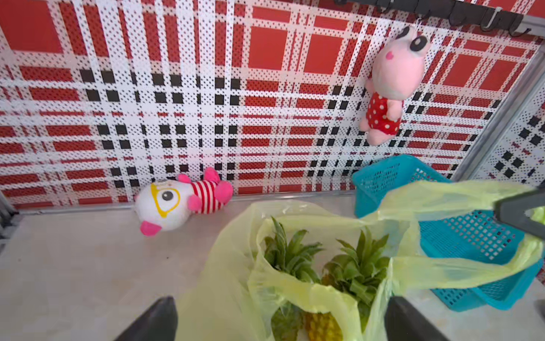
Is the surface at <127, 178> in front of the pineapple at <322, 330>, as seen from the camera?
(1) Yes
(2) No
2
